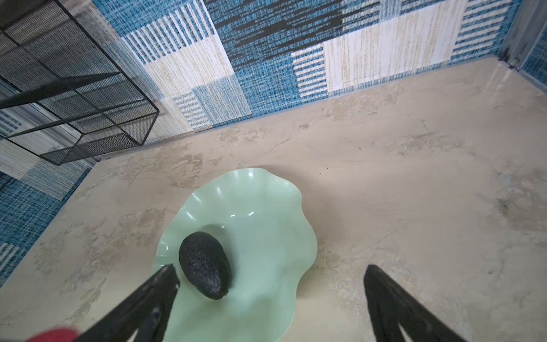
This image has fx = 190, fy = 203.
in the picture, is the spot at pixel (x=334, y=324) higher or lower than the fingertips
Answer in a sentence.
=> In the picture, the spot at pixel (x=334, y=324) appears lower than the fingertips.
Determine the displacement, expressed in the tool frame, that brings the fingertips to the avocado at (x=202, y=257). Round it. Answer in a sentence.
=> Move 3 in left, 5 in down and 5 in forward.
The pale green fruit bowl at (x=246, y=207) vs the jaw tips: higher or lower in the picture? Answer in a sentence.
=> The pale green fruit bowl at (x=246, y=207) is higher in the picture.
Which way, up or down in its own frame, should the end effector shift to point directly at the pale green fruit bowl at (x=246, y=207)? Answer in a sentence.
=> It's down.
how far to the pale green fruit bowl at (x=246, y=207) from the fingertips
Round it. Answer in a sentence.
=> I estimate 9 in.
